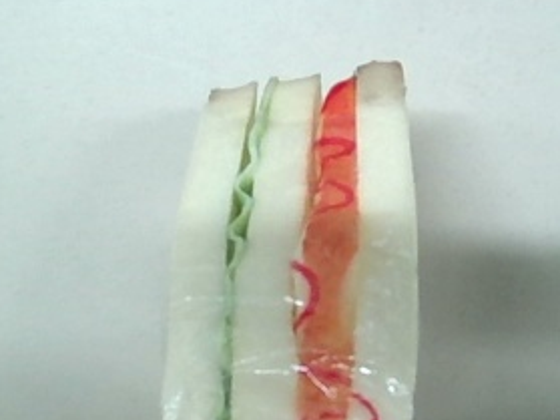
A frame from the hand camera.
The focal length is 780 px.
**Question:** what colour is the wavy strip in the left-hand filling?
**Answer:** pale green

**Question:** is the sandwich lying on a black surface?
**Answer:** No, the surface behind it is a pale grey-white.

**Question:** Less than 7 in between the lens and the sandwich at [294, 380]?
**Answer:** Yep

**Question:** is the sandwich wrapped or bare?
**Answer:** wrapped in clear plastic

